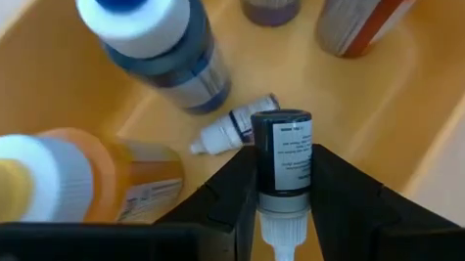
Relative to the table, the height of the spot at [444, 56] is 18 mm.
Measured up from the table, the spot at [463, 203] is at 0 mm.
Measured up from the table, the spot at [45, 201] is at 96 mm.
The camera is 169 mm above the table.
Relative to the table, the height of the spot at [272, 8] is 22 mm.
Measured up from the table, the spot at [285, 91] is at 0 mm.
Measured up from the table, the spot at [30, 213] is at 97 mm.
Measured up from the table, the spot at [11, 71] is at 70 mm.
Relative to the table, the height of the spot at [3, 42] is 79 mm.
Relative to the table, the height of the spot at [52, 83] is 53 mm.
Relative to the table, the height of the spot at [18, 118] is 56 mm.
